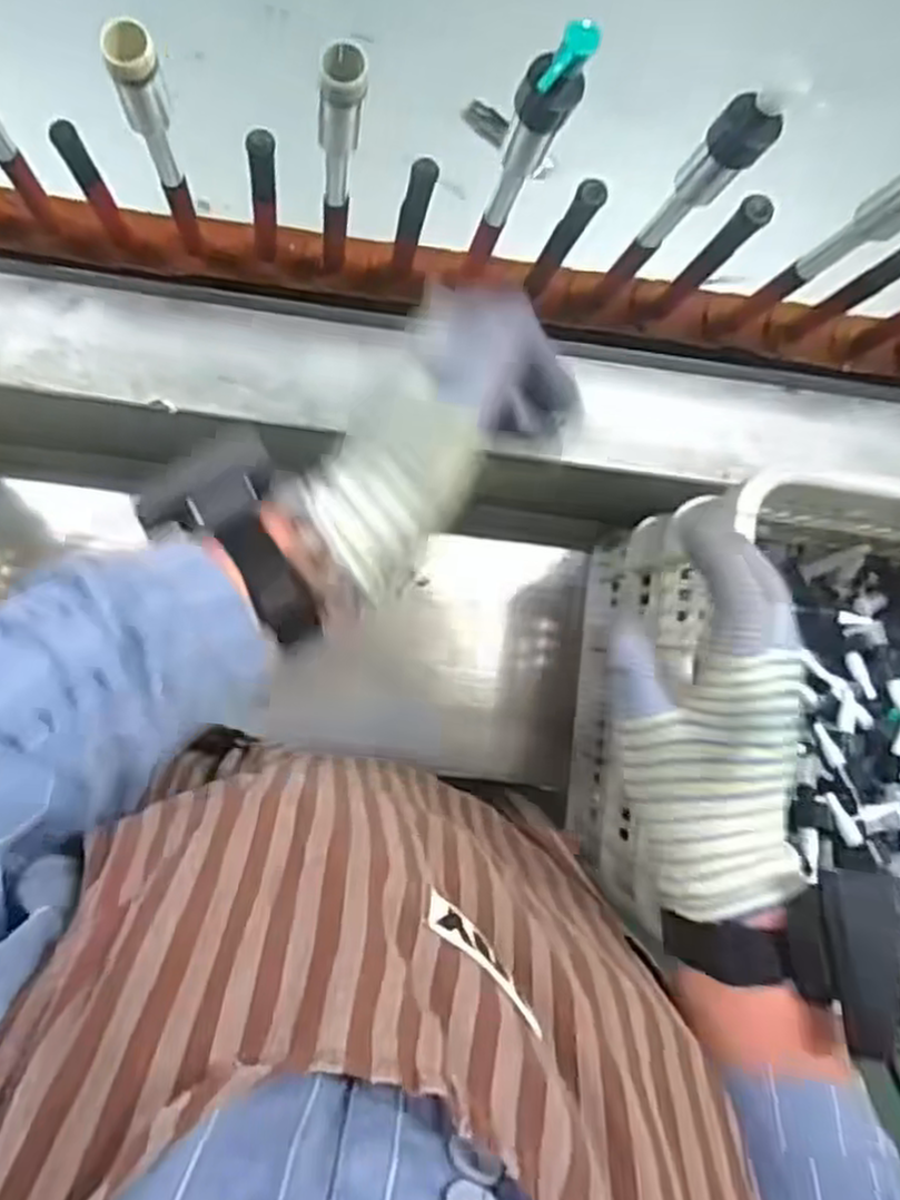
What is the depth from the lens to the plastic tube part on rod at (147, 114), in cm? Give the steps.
Edges: (118, 17), (174, 189)
Physical size parallel to the image plane ≈ 10.2 cm
Size in pixels = √((174 − 118)² + (189 − 17)²) = 181 px
Focal length ≈ 820 px
Depth = focal length × physical size / size in pixels = 820 × 10.2 / 181 = 46.2 cm
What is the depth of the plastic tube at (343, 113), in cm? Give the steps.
Edges: (345, 40), (339, 207)
Physical size parallel to the image plane ≈ 9.6 cm
Size in pixels = √((345 − 339)² + (207 − 40)²) = 167 px
Depth = focal length × physical size / size in pixels = 820 × 9.6 / 167 = 47.1 cm
